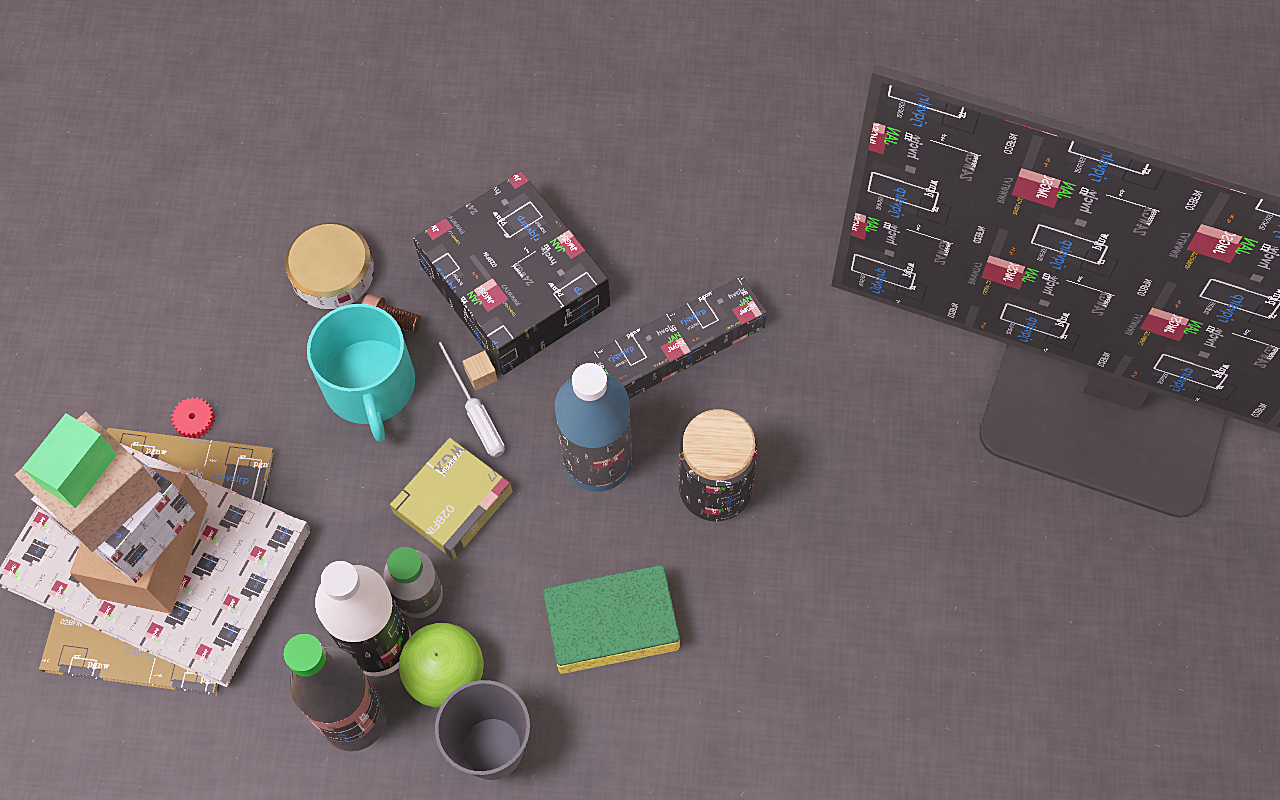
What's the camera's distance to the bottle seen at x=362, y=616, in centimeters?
140

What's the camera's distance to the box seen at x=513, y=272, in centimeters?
164

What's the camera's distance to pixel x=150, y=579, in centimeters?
146

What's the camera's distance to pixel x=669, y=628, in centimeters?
152

